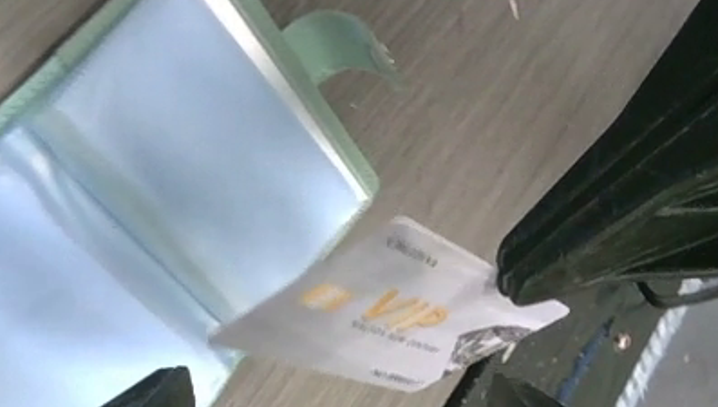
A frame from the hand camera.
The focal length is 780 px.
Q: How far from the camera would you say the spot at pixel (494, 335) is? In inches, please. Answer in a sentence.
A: The spot at pixel (494, 335) has a depth from the camera of 7.9 in.
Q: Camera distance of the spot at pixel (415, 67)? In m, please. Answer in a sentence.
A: Looking through the camera, the spot at pixel (415, 67) is about 0.295 m away.
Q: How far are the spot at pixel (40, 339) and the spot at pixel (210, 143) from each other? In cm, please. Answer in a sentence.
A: The estimated distance from the spot at pixel (210, 143) to the spot at pixel (40, 339) is 7.1 cm.
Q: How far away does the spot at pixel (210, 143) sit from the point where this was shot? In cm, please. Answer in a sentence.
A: The spot at pixel (210, 143) is at a depth of 22.4 cm.
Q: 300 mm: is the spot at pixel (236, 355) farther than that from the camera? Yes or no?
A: no
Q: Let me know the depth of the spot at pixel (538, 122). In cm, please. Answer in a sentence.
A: The z-distance from the camera to the spot at pixel (538, 122) is 35.0 cm.
